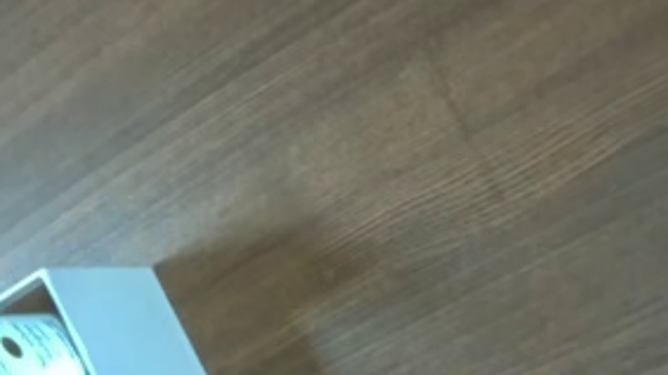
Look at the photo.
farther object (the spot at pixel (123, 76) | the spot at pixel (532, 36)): The spot at pixel (123, 76)
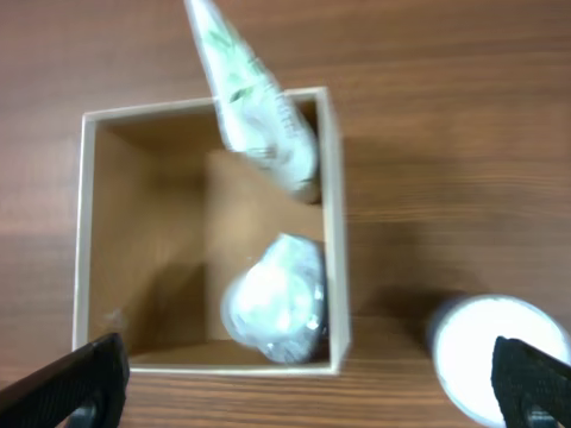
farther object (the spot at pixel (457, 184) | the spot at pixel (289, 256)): The spot at pixel (457, 184)
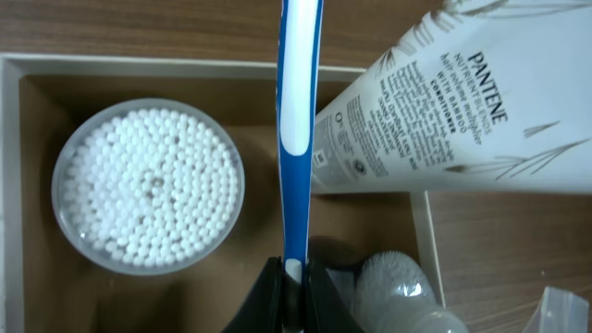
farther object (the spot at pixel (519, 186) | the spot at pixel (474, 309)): The spot at pixel (474, 309)
